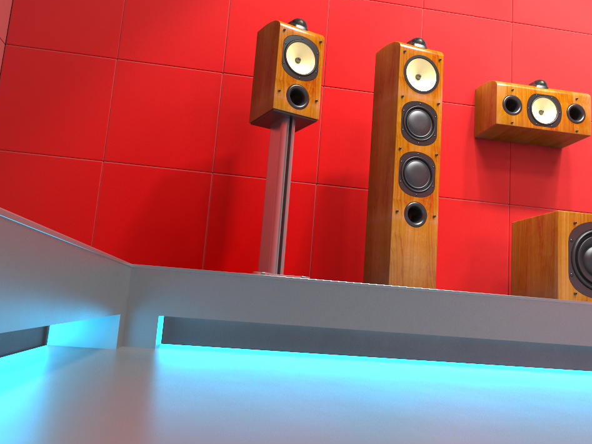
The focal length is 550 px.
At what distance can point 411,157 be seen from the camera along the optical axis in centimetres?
217

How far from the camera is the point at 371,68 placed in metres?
2.81

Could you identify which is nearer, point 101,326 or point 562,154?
point 101,326

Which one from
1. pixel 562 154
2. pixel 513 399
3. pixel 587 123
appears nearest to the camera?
pixel 513 399

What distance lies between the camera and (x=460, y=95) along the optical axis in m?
2.86

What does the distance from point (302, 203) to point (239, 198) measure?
302 mm

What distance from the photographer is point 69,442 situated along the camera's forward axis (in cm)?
60

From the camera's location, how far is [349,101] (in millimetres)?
2767

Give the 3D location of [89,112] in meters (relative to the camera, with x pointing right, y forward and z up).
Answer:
(-0.96, 2.57, 0.51)

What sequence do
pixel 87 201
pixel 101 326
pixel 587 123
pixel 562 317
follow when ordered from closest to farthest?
pixel 101 326, pixel 562 317, pixel 87 201, pixel 587 123

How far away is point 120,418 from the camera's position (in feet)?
2.41

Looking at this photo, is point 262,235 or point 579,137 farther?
point 579,137

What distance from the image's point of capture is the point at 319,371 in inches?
56.3

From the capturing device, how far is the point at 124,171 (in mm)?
2560

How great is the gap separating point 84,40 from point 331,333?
180 cm

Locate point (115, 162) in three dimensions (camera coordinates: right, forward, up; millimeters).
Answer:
(-833, 2561, 273)

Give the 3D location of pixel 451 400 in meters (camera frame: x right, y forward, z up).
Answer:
(0.31, 1.10, -0.36)

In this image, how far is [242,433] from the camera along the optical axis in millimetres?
700

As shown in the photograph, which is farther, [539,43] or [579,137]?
[539,43]

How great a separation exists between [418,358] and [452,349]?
0.14 metres

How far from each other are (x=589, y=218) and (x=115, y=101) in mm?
2122

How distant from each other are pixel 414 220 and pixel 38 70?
184 cm

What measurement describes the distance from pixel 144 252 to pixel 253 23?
125 cm
